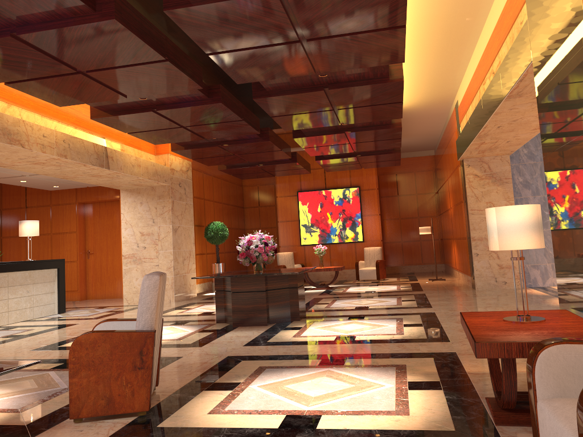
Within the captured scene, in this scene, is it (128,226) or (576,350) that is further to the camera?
(128,226)

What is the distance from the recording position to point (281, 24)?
16.3ft

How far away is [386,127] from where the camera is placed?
9.83 meters

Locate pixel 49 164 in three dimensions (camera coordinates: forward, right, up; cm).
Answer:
(849, -407, 58)

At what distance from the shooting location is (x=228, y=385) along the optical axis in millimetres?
4129

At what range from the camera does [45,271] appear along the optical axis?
33.8ft

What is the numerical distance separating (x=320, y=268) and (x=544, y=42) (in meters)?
8.93

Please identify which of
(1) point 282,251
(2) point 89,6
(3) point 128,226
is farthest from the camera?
(1) point 282,251

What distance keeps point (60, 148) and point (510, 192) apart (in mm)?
8542

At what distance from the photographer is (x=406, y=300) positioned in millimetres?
9259

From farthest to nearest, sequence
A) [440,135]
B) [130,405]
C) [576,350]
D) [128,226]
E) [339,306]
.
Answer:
1. [440,135]
2. [128,226]
3. [339,306]
4. [130,405]
5. [576,350]

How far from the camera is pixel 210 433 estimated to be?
120 inches

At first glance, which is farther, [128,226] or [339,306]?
[128,226]

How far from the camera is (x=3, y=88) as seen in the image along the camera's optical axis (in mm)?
7404

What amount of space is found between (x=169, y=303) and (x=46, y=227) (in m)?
5.03

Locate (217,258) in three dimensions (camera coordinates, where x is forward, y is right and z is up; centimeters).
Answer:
(1396, -206, -167)

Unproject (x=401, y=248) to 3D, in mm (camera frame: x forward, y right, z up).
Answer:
(17428, 3806, -1730)

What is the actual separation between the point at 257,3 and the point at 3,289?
300 inches

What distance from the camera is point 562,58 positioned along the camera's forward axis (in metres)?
4.01

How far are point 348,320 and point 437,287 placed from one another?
4.79m

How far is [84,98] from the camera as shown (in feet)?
22.5

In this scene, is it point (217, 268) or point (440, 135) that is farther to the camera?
point (440, 135)

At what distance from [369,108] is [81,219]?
9.37 m
